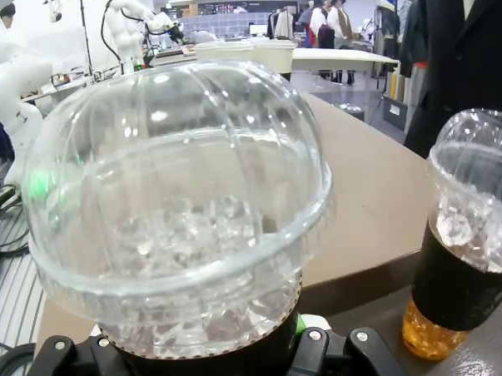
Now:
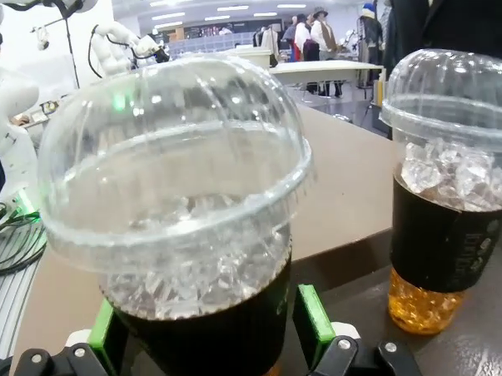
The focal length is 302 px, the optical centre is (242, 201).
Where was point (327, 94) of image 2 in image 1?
[339, 81]
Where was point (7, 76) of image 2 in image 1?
[20, 53]
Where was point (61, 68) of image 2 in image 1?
[72, 41]
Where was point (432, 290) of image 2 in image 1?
[445, 327]
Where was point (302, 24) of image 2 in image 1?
[319, 9]
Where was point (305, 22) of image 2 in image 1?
[321, 7]
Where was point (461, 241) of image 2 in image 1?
[480, 294]
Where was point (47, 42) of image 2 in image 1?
[59, 14]
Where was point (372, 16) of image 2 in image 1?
[392, 8]
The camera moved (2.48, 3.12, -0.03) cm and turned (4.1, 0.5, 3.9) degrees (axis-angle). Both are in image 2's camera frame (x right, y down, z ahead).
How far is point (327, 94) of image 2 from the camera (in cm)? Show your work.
Match in image 1: (339, 81)
Lens distortion: too large to triangulate
Depth by eye: about 548.5 cm
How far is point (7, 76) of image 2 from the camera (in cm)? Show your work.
Match in image 1: (20, 53)
Lens distortion: too large to triangulate
Depth by eye: about 59.2 cm
